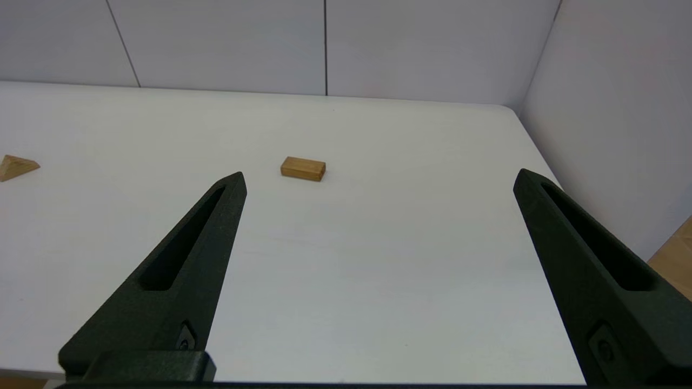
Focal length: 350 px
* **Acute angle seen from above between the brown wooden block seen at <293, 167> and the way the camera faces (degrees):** 73
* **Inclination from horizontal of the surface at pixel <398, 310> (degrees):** 0
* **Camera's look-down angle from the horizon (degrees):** 40
